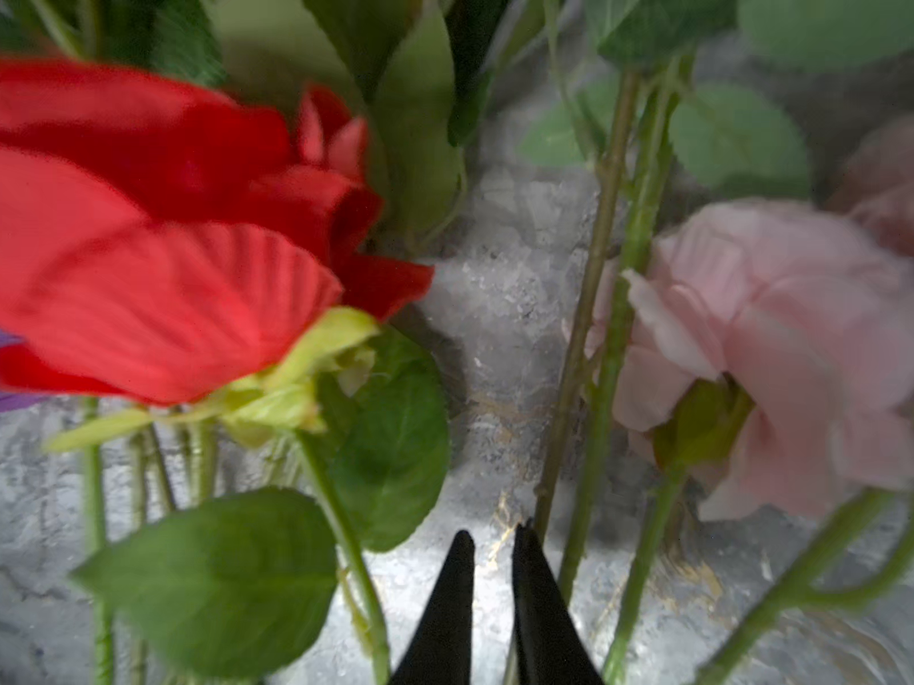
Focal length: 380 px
Is the x-value of the pink bloom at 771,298 larger than that of the red rose at 165,236 in the image?
yes
A hand reaching in from which edge of the photo is more likely to knock the red rose at 165,236, left or right?
left
Suppose someone nudged the pink bloom closer to the gripper. In the camera's view, would it shift right or left?
left
